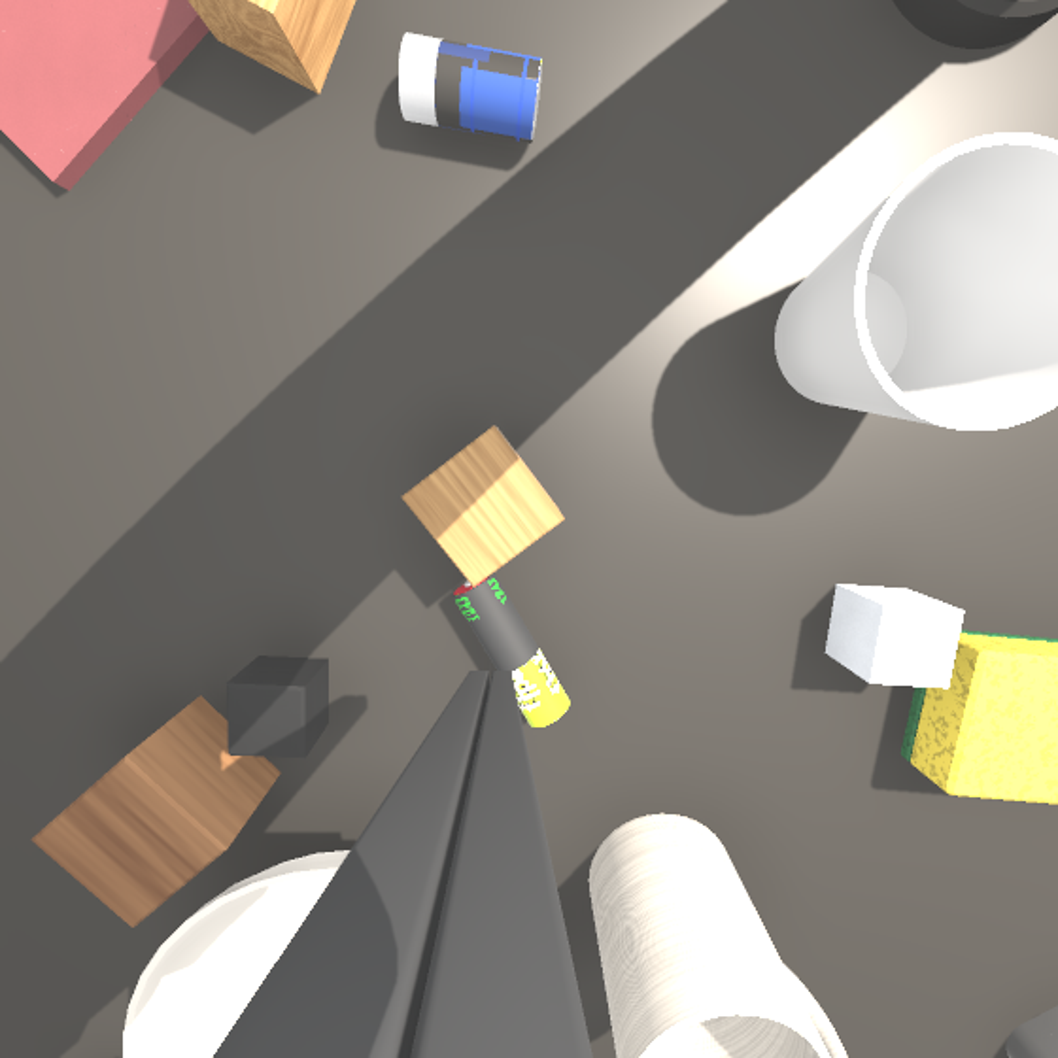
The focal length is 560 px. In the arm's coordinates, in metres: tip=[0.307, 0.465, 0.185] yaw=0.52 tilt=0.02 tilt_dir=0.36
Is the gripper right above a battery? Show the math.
Battery: at (512, 650)
Spot straight below the gripper: (502, 574)
Offset right in the picture ≈ 0.006 m
Offset up in the picture ≈ -0.029 m
Picture right, in the arm's axes = (cos(yaw), sin(yaw)) = (cos(0.52), sin(0.52)) = (0.868, 0.497)
Picture up, in the arm's axes = (-sin(yaw), cos(yaw)) = (-0.497, 0.868)
Move = offset right × picture right + offset up × picture up = 0.006 × (0.868, 0.497) + (-0.029) × (-0.497, 0.868) = (0.020, -0.022) m
Goal = tip + move = (0.307, 0.465) + (0.020, -0.022) = (0.327, 0.443) m
Length of the move = √(0.020² + (-0.022)²) = 0.030 m
Lined up (within 0.02 m)? 0.030 ≥ 0.02, so no
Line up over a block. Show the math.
Block: at (484, 507)
Spot straight below the gripper: (502, 574)
Offset right in the picture ≈ -0.005 m
Offset up in the picture ≈ 0.036 m
Picture right, in the arm's axes = (cos(yaw), sin(yaw)) = (cos(0.52), sin(0.52)) = (0.868, 0.497)
Picture up, in the arm's axes = (-sin(yaw), cos(yaw)) = (-0.497, 0.868)
Move = offset right × picture right + offset up × picture up = -0.005 × (0.868, 0.497) + 0.036 × (-0.497, 0.868) = (-0.022, 0.029) m
Goal = tip + move = (0.307, 0.465) + (-0.022, 0.029) = (0.285, 0.494) m
Length of the move = √((-0.022)² + 0.029²) = 0.036 m
Already lined up (within 0.02 m)? 0.036 ≥ 0.02, so no
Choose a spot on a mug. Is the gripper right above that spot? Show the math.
Mug: at (694, 953)
Spot straight below the gripper: (502, 574)
Offset right in the picture ≈ 0.070 m
Offset up in the picture ≈ -0.123 m
Picture right, in the arm's axes = (cos(yaw), sin(yaw)) = (cos(0.52), sin(0.52)) = (0.868, 0.497)
Picture up, in the arm's axes = (-sin(yaw), cos(yaw)) = (-0.497, 0.868)
Move = offset right × picture right + offset up × picture up = 0.070 × (0.868, 0.497) + (-0.123) × (-0.497, 0.868) = (0.122, -0.072) m
Goal = tip + move = (0.307, 0.465) + (0.122, -0.072) = (0.429, 0.393) m
Length of the move = √(0.122² + (-0.072)²) = 0.142 m
Lined up (within 0.02 m)? 0.142 ≥ 0.02, so no
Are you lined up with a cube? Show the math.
Cube: at (278, 707)
Spot straight below the gripper: (502, 574)
Offset right in the picture ≈ -0.090 m
Offset up in the picture ≈ -0.047 m
Picture right, in the arm's axes = (cos(yaw), sin(yaw)) = (cos(0.52), sin(0.52)) = (0.868, 0.497)
Picture up, in the arm's axes = (-sin(yaw), cos(yaw)) = (-0.497, 0.868)
Move = offset right × picture right + offset up × picture up = -0.090 × (0.868, 0.497) + (-0.047) × (-0.497, 0.868) = (-0.055, -0.086) m
Goal = tip + move = (0.307, 0.465) + (-0.055, -0.086) = (0.252, 0.379) m
Length of the move = √((-0.055)² + (-0.086)²) = 0.102 m
Lined up (within 0.02 m)? 0.102 ≥ 0.02, so no
